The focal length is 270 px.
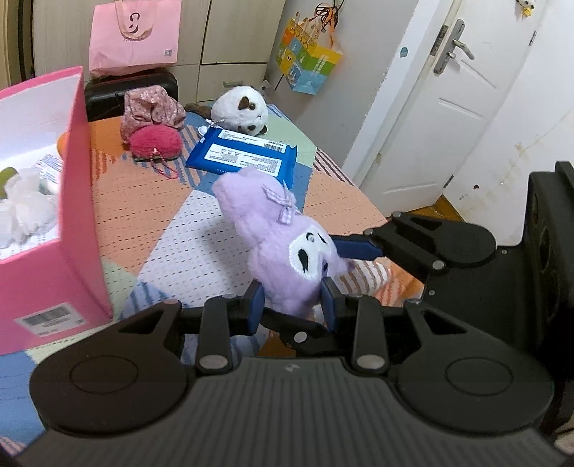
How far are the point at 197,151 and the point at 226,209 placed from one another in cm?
19.0

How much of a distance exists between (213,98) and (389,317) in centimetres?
126.3

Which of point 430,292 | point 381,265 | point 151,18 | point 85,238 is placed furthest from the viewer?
point 151,18

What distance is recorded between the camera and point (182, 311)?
0.093 meters

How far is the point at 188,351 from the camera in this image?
174mm

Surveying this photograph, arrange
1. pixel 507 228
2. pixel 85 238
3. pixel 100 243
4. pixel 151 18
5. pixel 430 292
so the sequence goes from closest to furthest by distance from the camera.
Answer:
pixel 430 292, pixel 85 238, pixel 100 243, pixel 151 18, pixel 507 228

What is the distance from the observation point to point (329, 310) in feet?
0.400

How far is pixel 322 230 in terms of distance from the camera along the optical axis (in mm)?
189

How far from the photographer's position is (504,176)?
1.147 meters

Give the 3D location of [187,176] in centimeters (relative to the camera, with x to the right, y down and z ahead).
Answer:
(-12.0, -5.2, 29.6)

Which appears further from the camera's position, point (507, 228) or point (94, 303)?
point (507, 228)

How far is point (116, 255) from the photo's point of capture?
0.206m

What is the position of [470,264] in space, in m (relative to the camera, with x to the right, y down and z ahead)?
(0.103, 0.025, 0.126)

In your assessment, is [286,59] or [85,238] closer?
[85,238]

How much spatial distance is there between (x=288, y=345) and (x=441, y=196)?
5.779ft

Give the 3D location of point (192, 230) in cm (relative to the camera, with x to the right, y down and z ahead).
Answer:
(-9.6, 0.9, 25.0)

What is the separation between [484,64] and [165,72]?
4.105ft

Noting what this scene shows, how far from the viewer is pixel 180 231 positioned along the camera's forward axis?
0.245 metres

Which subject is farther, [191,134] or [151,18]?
[151,18]

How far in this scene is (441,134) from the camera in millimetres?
1002

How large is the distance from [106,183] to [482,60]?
123.8 centimetres

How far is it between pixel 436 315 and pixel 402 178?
1.190m

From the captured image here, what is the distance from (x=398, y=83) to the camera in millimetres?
712
